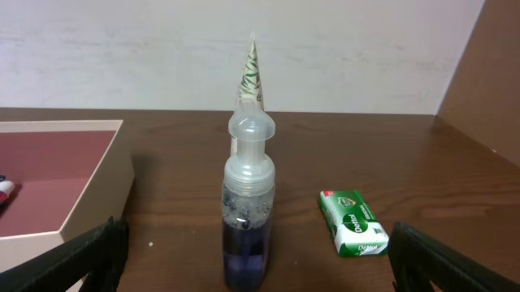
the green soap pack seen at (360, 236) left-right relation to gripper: Right.
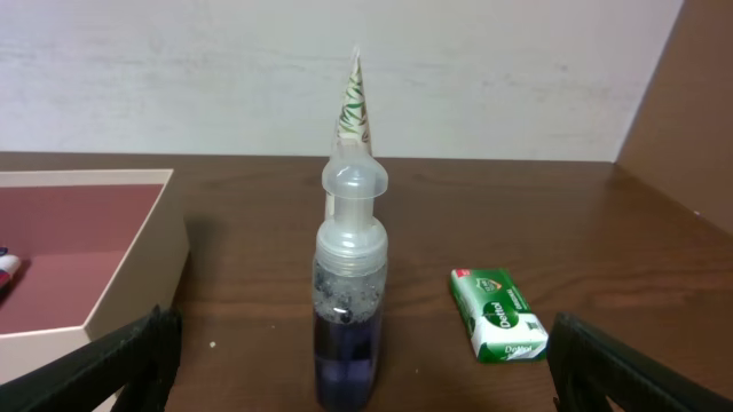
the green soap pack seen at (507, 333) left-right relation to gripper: Right.
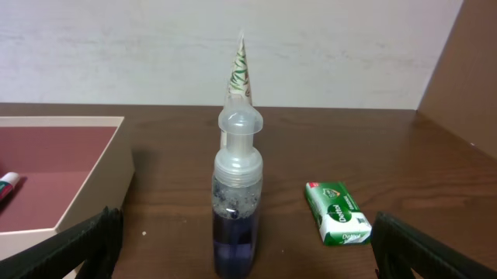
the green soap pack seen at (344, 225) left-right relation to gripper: Right.
